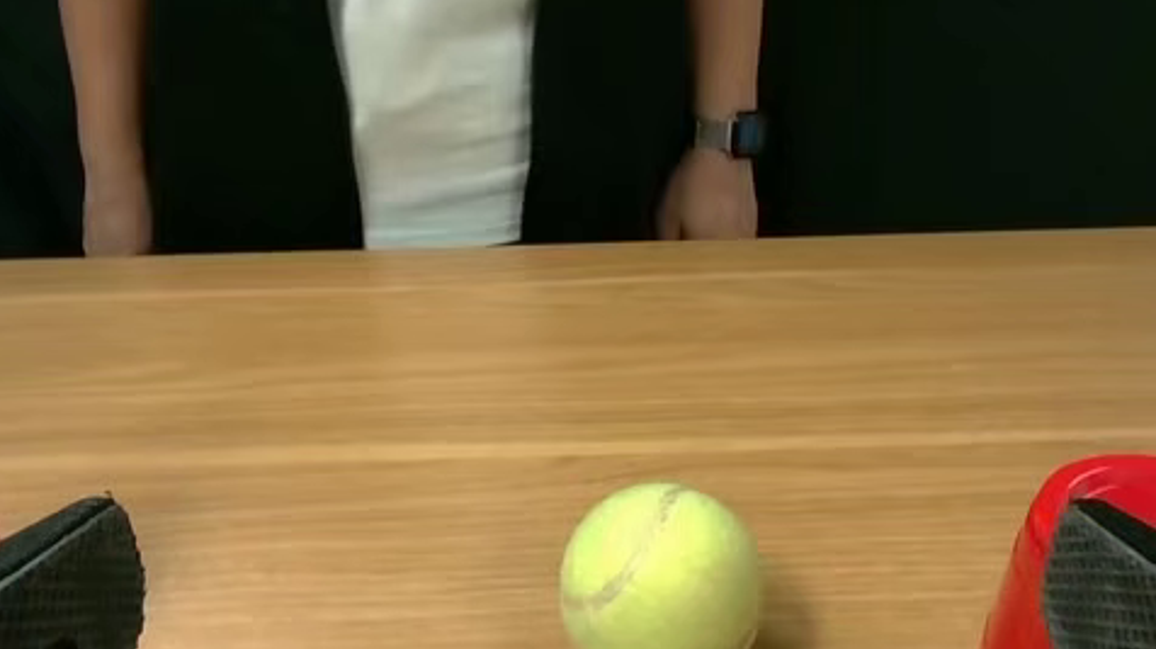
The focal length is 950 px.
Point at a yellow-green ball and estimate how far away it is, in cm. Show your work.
Location: (661, 591)
Edge pixels: (559, 590), (763, 590)
Apparent size = 763 − 559 = 204 px
Physical size ≈ 6.4 cm
Distance = focal length × physical size ÷ apparent size = 950 × 6.4 ÷ 204 = 29.8 cm
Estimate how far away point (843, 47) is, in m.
0.88
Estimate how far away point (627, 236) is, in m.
0.73
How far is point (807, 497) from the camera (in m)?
0.39
